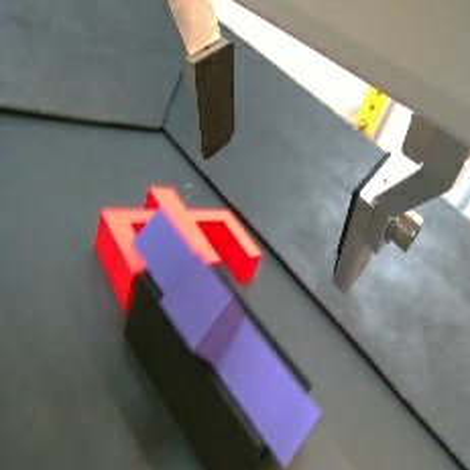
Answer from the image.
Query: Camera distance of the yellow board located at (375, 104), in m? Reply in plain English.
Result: The yellow board located at (375, 104) appears at a camera distance of 0.510 m.
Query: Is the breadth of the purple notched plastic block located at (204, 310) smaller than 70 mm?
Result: yep
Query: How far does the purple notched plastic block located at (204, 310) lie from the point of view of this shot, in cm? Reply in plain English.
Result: In camera coordinates, the purple notched plastic block located at (204, 310) has a depth of 17.3 cm.
